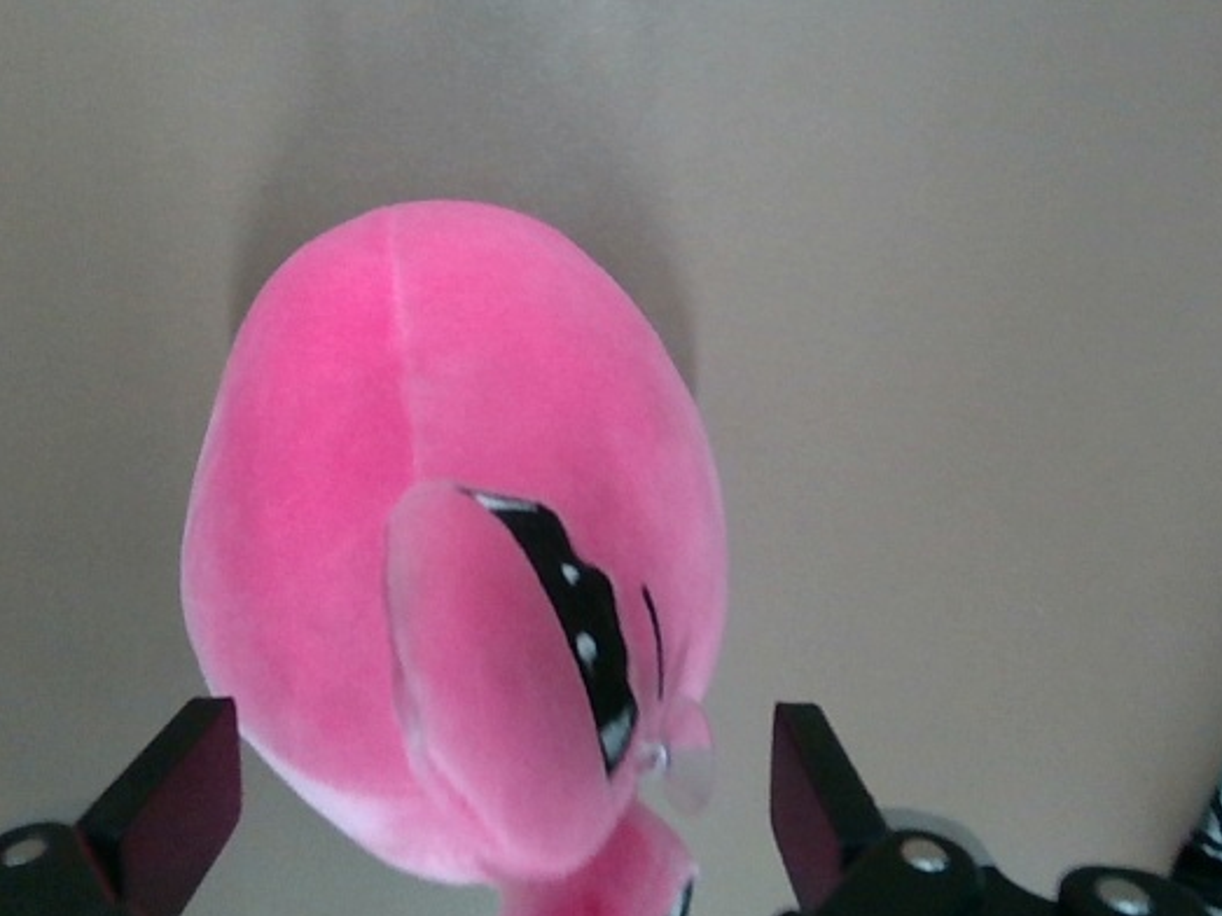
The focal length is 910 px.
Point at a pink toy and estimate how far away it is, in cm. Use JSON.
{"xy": [456, 524], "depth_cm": 17.4}
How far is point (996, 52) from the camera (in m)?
0.288
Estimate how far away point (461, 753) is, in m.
0.159
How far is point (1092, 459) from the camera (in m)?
0.336
